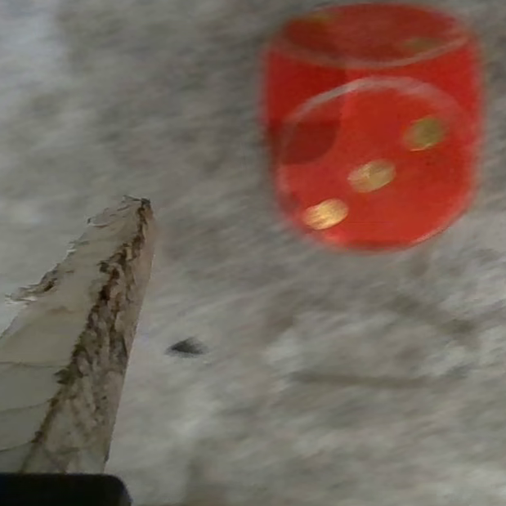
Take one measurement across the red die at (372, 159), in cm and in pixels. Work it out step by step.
Actual size ≈ 5.9 cm
Edges: (372, 2), (372, 249)
Size in pixels = 249 - 2 = 247 px
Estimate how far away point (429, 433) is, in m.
0.26
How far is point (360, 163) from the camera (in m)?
0.11
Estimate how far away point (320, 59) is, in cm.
10.9
